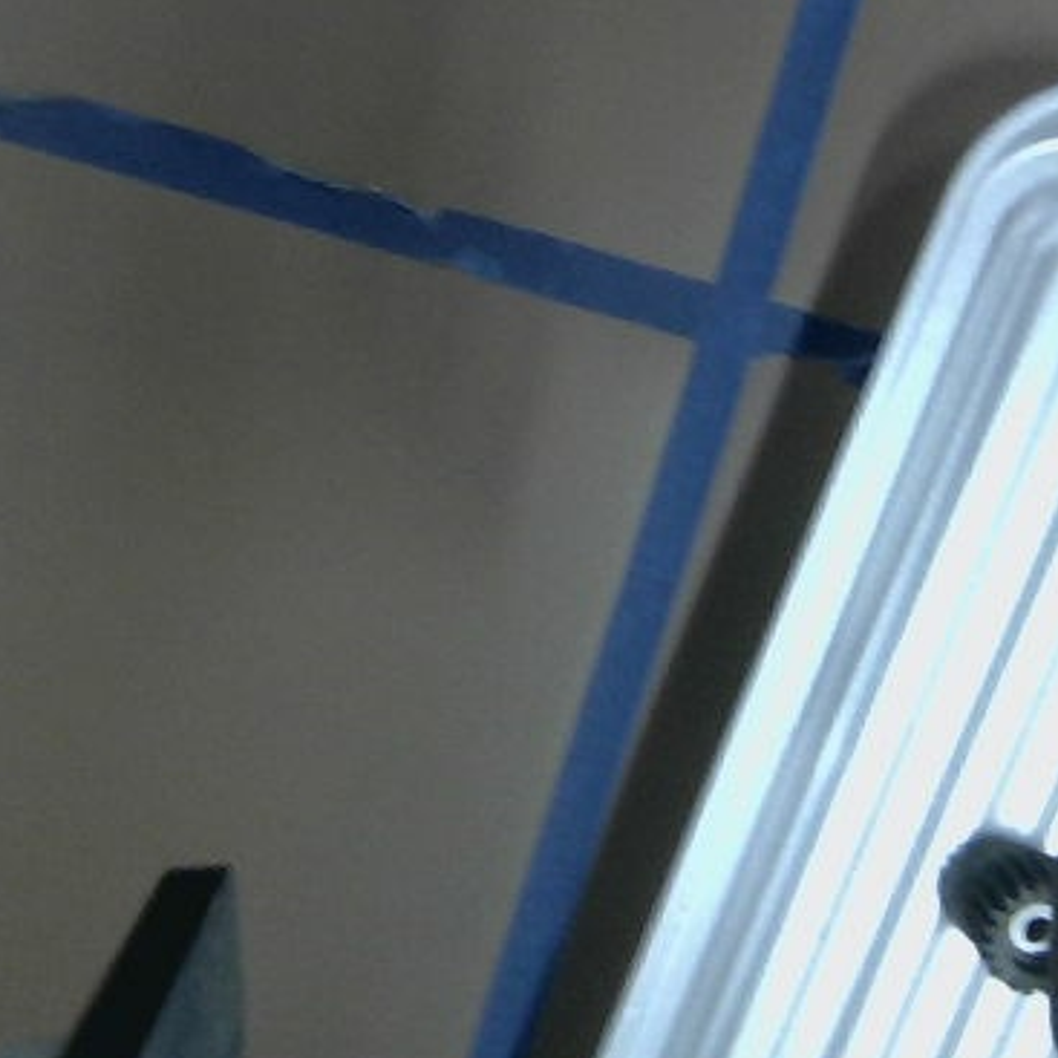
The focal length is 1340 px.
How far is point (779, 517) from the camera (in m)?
0.227
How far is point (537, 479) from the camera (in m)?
0.223
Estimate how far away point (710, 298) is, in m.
0.222
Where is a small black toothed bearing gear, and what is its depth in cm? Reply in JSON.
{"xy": [996, 883], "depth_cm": 23.3}
